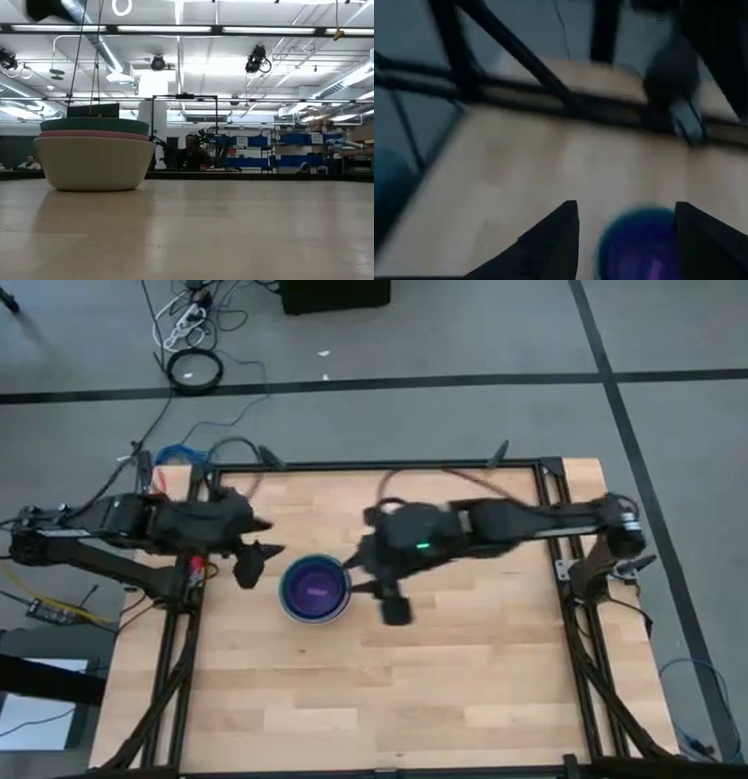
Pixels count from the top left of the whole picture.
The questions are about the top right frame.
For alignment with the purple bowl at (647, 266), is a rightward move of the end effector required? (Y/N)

Y

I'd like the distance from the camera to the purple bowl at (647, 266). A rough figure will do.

around 15 inches

